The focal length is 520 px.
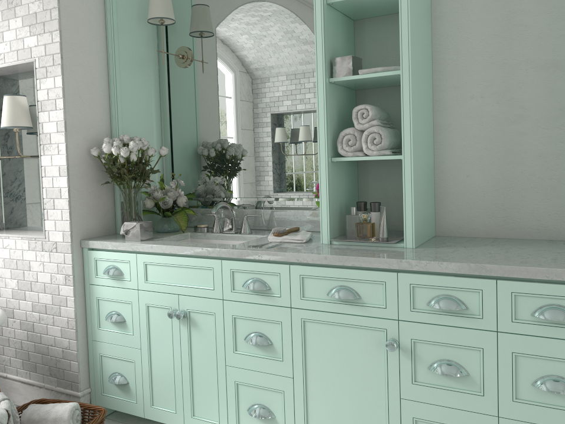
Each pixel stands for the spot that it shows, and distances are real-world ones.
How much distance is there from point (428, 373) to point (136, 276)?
5.56ft

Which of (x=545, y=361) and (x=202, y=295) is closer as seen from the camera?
(x=545, y=361)

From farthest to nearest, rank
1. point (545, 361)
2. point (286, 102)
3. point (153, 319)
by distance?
point (286, 102)
point (153, 319)
point (545, 361)

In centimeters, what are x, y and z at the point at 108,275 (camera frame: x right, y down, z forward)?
(-105, 38, 318)

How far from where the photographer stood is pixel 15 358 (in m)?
3.57

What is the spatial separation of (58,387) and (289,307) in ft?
5.81

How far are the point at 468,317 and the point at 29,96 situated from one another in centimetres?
308

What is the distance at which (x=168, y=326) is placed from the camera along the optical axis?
2.98 meters

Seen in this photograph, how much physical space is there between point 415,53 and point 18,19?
8.02 ft

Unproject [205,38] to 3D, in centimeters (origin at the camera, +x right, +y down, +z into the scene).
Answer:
(-52, -118, 353)

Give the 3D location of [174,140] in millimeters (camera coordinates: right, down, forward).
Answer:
(-778, -514, 3749)

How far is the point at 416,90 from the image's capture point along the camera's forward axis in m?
2.54

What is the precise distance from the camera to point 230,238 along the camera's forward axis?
330 cm

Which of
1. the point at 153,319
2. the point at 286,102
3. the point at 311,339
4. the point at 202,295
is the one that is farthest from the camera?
the point at 286,102

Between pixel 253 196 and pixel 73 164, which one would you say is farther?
pixel 253 196

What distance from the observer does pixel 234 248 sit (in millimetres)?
2726

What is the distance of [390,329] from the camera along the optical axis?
7.68 feet

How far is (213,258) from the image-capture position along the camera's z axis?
2828mm

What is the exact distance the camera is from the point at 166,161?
3780mm

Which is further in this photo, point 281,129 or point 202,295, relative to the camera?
point 281,129

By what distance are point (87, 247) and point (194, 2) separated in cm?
179

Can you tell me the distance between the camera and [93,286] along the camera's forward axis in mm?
3243

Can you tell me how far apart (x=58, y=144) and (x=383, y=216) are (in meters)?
1.98
